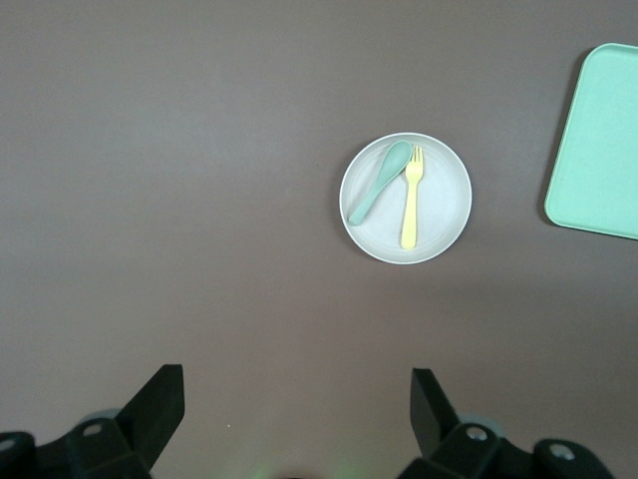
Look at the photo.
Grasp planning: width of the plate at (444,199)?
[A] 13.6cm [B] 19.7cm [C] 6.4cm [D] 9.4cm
[B]

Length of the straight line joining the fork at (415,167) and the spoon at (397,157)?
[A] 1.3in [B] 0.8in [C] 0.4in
[A]

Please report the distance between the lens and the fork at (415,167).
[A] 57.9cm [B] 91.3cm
[A]

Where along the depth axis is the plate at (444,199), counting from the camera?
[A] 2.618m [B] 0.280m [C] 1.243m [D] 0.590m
[D]

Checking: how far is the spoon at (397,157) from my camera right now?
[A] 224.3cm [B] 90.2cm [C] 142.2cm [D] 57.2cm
[D]

